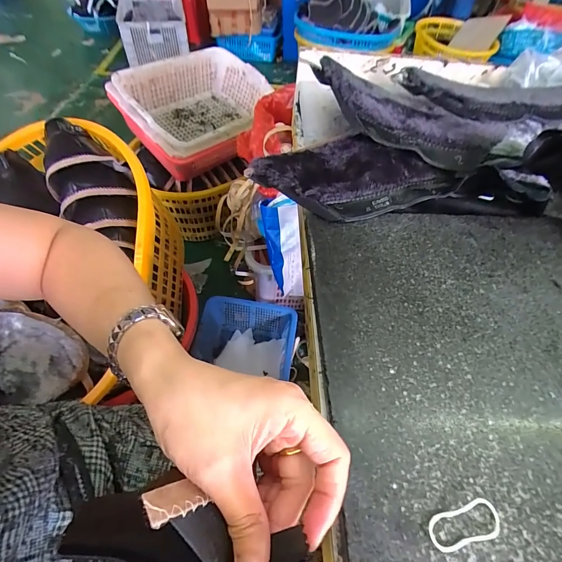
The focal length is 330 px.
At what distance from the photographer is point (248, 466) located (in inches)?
6.57

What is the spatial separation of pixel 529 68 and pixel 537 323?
1.464ft

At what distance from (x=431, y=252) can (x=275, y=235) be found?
1.385ft

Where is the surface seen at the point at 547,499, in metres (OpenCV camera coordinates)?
(0.187, 0.153, 0.232)

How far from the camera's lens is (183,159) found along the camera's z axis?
3.442 feet

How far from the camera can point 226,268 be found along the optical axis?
52.76 inches

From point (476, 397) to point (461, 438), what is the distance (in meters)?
0.04

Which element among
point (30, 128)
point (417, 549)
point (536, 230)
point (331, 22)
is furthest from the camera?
point (331, 22)

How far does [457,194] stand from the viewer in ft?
1.38

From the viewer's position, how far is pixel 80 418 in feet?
1.20

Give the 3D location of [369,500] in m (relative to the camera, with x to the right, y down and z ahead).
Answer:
(0.060, 0.150, 0.225)

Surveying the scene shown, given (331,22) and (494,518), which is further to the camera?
(331,22)

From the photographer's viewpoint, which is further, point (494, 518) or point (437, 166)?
point (437, 166)

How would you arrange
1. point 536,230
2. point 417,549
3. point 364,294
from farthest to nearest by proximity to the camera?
point 536,230 > point 364,294 > point 417,549

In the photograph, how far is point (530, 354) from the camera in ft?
0.98

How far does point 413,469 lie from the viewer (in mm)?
238

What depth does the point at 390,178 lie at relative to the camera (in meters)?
0.40

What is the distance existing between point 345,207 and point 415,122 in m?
0.15

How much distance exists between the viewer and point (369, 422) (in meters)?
0.26

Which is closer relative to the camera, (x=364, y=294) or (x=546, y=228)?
(x=364, y=294)

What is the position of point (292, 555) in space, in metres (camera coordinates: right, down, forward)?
(0.005, 0.128, 0.154)

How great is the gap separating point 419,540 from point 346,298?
7.40 inches

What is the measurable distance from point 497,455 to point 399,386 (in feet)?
0.27
